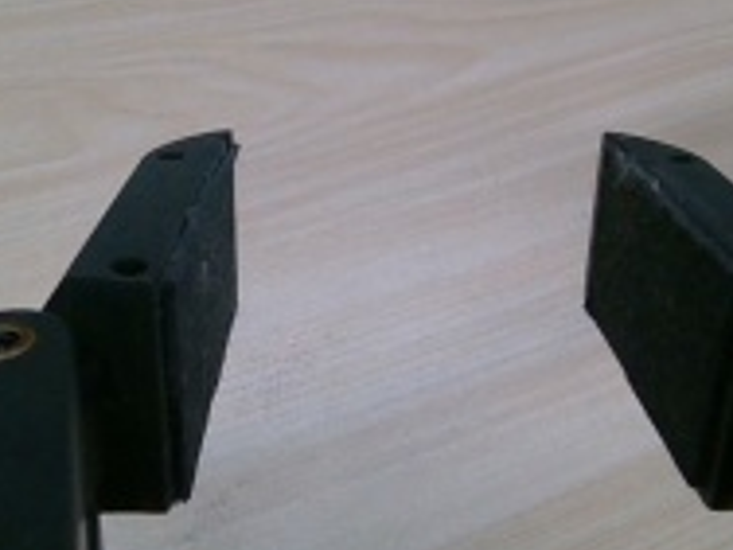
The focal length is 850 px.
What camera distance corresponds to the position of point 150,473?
84mm

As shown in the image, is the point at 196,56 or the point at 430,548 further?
the point at 196,56

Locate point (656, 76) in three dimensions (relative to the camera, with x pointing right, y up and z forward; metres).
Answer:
(0.096, 0.066, 0.275)

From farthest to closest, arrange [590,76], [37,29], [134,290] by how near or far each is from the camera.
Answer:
[590,76] → [37,29] → [134,290]

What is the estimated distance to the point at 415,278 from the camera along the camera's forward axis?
0.211 meters

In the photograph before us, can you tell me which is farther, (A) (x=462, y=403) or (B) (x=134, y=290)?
(A) (x=462, y=403)

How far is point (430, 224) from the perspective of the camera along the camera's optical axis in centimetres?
22.2

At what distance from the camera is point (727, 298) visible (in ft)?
0.266

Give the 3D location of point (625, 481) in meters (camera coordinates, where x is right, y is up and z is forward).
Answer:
(0.057, -0.045, 0.189)

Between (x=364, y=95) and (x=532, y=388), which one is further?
(x=364, y=95)

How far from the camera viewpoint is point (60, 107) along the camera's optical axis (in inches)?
8.88

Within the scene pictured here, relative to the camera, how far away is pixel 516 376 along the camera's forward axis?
0.199 m

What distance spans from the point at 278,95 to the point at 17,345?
177 millimetres

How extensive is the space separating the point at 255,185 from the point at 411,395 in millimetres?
70

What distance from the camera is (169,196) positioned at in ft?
0.305

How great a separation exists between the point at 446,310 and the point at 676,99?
0.397 ft

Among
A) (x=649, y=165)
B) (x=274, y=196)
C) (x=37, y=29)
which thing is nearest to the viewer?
(x=649, y=165)

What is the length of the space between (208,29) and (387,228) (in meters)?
0.089

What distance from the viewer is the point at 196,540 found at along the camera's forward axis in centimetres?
16.7

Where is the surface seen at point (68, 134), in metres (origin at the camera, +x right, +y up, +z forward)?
(-0.079, 0.037, 0.221)

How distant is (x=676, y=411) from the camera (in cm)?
9.4

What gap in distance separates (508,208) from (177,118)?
9.4cm
